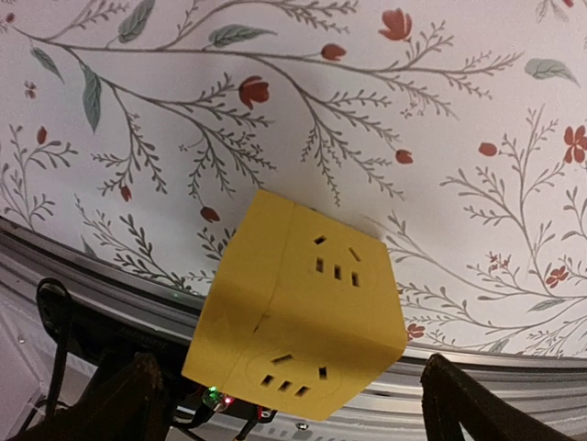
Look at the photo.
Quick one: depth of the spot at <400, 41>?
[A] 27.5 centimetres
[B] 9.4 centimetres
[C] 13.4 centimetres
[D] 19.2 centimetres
B
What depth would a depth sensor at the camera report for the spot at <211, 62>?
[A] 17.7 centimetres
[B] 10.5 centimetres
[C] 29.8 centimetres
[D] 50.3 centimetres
B
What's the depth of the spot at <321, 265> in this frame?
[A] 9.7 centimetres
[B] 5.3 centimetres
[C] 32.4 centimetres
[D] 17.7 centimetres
A
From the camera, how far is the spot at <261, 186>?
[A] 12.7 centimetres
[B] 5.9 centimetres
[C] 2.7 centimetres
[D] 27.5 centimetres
A
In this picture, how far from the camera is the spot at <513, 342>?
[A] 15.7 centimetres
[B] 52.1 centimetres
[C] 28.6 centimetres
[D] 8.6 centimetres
A
